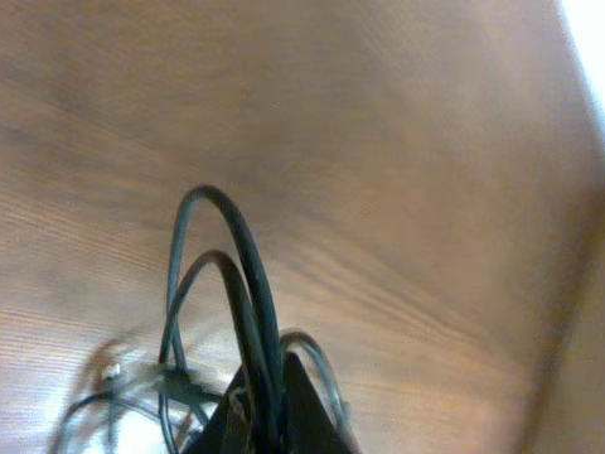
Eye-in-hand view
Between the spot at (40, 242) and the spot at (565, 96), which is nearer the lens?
spot at (40, 242)
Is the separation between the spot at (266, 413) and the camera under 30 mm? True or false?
False.
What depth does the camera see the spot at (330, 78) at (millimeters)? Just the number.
272
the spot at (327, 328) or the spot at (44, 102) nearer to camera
spot at (44, 102)
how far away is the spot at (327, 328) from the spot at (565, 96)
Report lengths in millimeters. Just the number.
483
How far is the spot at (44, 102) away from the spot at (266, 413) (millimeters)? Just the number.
165
